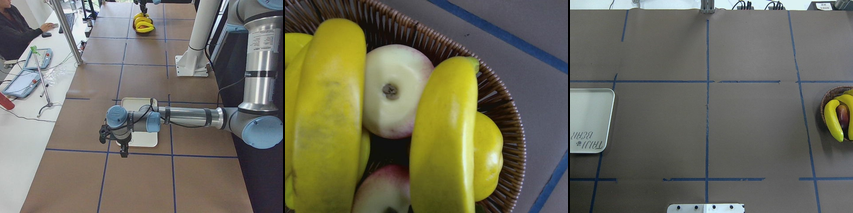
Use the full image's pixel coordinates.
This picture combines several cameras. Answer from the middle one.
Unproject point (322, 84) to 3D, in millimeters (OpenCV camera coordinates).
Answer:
(-58, -12, 114)

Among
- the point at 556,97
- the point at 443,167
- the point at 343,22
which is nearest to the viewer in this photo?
the point at 443,167

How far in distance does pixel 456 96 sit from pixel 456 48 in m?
0.073

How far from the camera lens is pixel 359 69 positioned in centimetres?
12.7

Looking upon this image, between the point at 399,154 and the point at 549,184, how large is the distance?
0.545 feet

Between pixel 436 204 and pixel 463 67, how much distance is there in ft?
0.280

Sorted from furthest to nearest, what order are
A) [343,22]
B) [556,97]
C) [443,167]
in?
[556,97] → [343,22] → [443,167]

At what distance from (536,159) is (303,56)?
23.8 cm

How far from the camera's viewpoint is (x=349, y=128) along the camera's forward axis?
4.73 inches

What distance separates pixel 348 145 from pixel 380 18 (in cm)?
12.3

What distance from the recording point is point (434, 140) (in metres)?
0.116

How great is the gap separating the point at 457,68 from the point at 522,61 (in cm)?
11.9

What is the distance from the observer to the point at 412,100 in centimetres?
15.1

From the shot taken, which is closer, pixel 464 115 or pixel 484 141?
pixel 464 115

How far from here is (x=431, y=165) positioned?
0.380ft

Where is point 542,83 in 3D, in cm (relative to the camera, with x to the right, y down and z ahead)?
(12.3, -2.4, 21.7)

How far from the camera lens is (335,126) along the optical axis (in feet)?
0.384

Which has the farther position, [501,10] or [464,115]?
[501,10]

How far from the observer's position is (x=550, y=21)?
0.702 feet

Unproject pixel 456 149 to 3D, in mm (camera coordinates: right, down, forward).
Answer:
(16, 24, 113)

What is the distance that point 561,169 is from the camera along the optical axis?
22.0 cm

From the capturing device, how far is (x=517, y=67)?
8.61 inches
